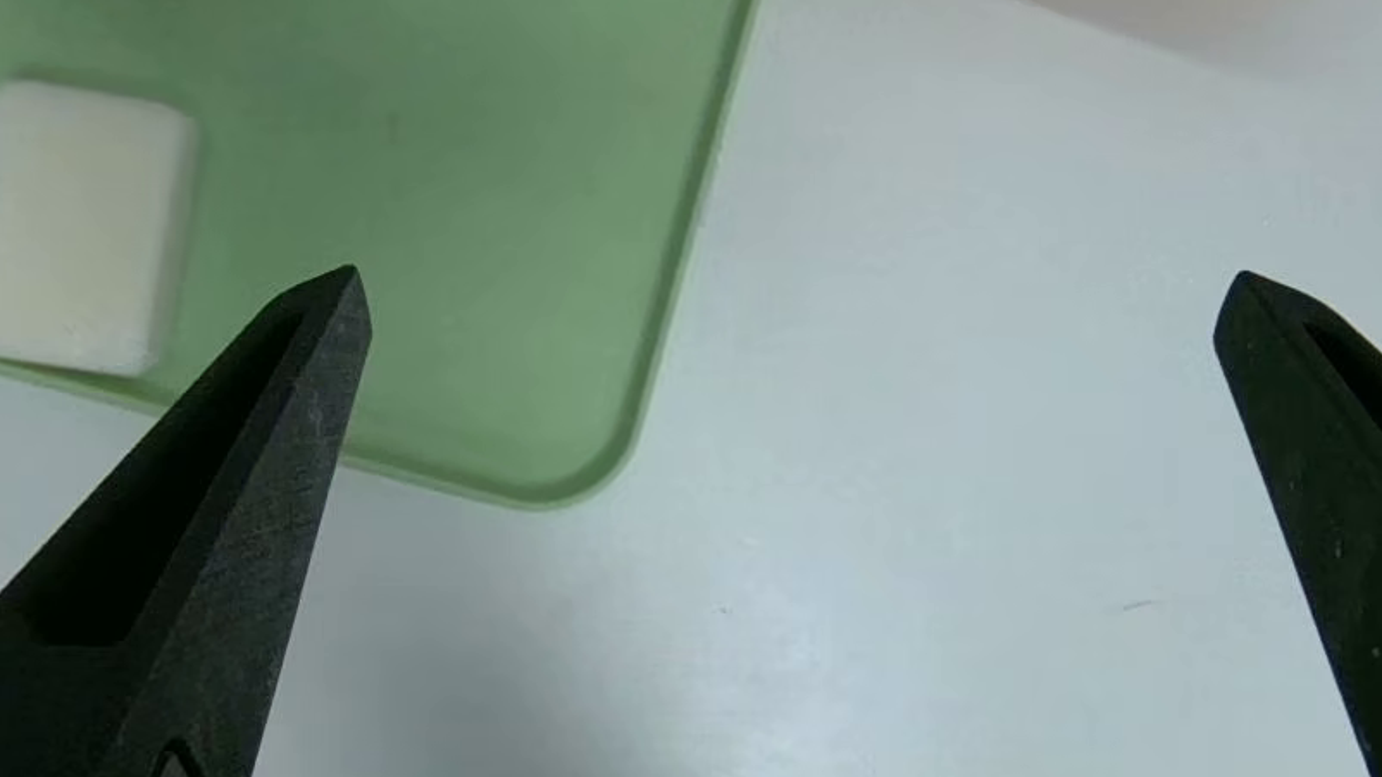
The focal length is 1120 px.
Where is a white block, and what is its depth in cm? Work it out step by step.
Location: (81, 155)
Endpoints: (49, 363), (96, 94)
Span in pixels = √((96 - 49)² + (363 - 94)²) = 273 px
Real span ≈ 8.5 cm
Distance from the camera = focal length × real span / span in pixels = 1120 × 8.5 / 273 = 34.9 cm
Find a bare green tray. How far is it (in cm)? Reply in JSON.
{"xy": [441, 26], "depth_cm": 38.8}
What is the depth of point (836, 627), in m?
0.401
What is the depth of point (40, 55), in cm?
36.9
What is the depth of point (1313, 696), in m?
0.424
